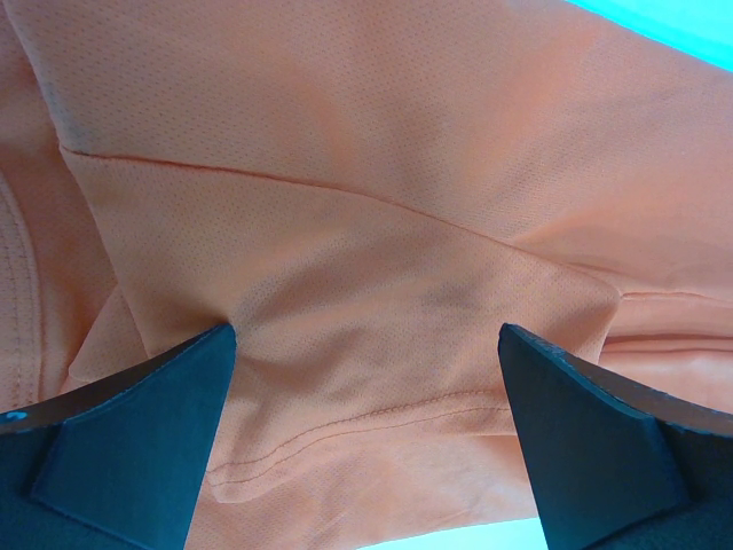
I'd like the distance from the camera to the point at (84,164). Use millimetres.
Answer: 115 millimetres.
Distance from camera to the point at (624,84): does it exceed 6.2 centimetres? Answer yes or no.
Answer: Yes.
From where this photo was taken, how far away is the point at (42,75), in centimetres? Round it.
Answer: 11 centimetres.
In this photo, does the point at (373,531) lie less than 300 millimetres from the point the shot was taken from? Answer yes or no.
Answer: Yes.
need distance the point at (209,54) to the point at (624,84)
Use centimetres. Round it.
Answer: 13 centimetres.
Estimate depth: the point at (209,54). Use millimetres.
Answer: 115 millimetres.
